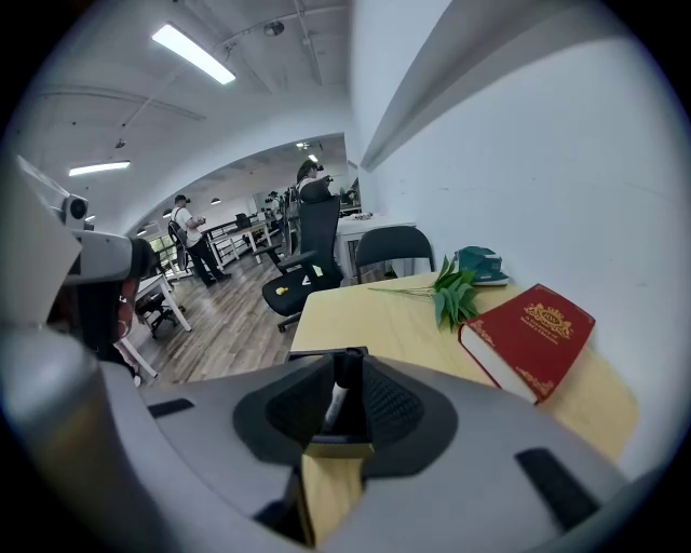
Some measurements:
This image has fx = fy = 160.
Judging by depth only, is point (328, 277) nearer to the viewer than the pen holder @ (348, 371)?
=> no
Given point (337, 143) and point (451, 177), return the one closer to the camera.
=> point (451, 177)
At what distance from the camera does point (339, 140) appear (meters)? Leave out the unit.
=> 3.35
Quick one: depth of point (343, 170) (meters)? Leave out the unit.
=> 3.73
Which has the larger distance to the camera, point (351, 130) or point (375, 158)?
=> point (351, 130)
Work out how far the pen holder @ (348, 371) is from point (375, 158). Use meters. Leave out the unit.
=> 2.41
